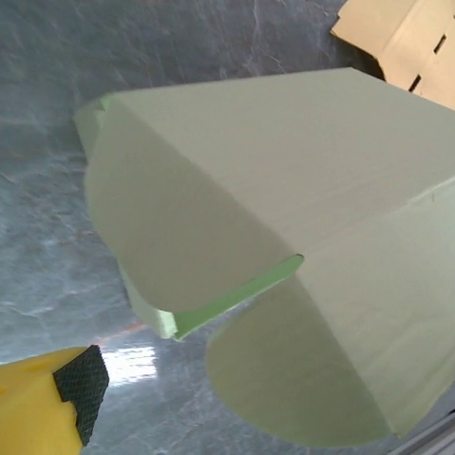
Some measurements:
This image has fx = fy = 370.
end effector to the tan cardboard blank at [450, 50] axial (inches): 10.8
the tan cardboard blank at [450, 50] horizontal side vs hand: right
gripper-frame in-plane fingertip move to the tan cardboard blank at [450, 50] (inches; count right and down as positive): [5.4, -2.8]
